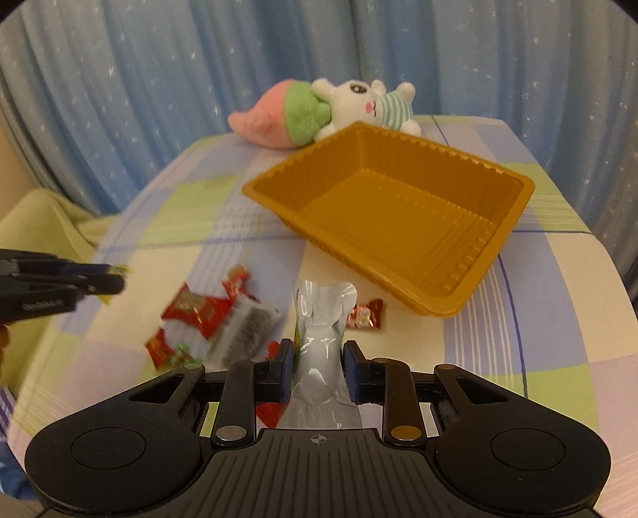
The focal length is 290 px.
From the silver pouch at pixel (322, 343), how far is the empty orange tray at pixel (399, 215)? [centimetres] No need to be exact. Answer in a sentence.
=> I'd say 26 cm.
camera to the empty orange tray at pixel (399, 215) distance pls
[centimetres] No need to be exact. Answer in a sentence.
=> I'd say 35 cm.
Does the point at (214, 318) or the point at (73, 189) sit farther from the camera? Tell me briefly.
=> The point at (73, 189), I'd say.
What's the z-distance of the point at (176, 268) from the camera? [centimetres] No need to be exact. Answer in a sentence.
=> The depth is 37 cm.
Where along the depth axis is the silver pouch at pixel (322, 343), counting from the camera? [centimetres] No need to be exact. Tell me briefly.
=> Estimated at 14 cm.
